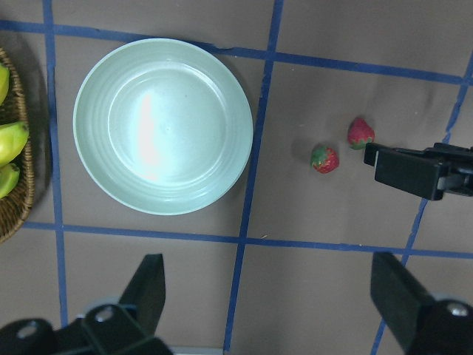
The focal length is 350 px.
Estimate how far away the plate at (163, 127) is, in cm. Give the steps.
Real span ≈ 19.6 cm
Edge pixels: (73, 126), (252, 126)
Apparent span = 252 - 73 = 179 px
Depth = focal length × real span / apparent span = 350 × 19.6 / 179 = 38.3 cm
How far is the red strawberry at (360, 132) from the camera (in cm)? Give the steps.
Real span ≈ 2.9 cm
Edge pixels: (349, 143), (368, 126)
Apparent span = √((368 - 349)² + (143 - 126)²) = 25 px
Depth = focal length × real span / apparent span = 350 × 2.9 / 25 = 40.6 cm
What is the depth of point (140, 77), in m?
0.38
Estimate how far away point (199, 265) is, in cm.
47.9
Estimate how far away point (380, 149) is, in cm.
32.8
